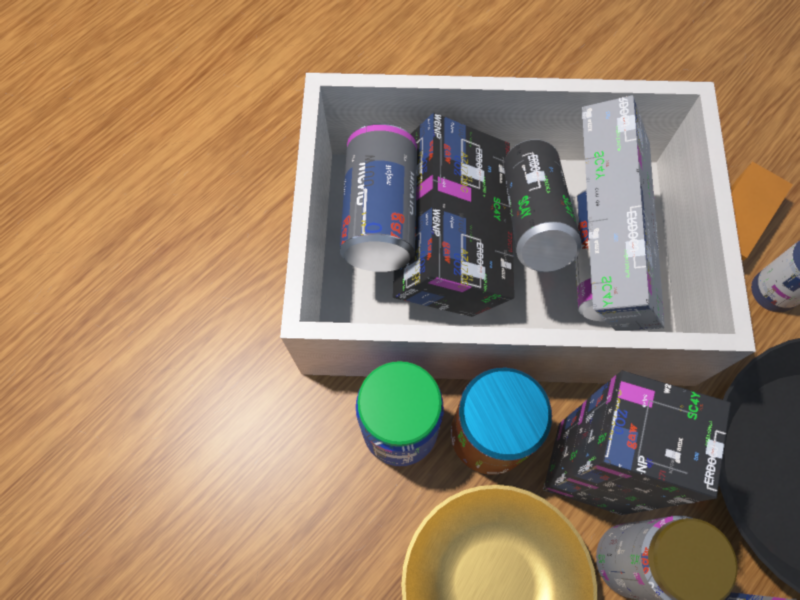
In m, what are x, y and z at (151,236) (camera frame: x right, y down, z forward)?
(-0.260, -0.067, 0.715)

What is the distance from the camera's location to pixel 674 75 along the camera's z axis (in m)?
0.784

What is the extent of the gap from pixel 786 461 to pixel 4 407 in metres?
0.735

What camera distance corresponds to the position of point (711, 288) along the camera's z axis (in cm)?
59.6

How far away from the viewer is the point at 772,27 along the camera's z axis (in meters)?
0.807

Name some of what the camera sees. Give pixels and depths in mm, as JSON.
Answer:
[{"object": "can", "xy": [379, 198], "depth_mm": 585}]

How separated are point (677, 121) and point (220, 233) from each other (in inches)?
18.70

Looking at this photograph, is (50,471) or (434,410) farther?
(50,471)

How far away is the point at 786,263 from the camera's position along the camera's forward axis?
2.059 ft

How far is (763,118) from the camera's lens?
0.763 meters

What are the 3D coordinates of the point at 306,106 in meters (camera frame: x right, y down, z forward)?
(-0.086, -0.178, 0.628)

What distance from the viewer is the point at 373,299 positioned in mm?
686

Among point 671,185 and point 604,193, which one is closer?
point 604,193

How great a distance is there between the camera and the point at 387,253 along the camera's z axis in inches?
23.31

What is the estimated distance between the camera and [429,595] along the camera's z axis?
22.89 inches

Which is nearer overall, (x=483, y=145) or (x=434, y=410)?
(x=434, y=410)

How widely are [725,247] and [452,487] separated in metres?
0.317

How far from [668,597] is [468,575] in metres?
0.179
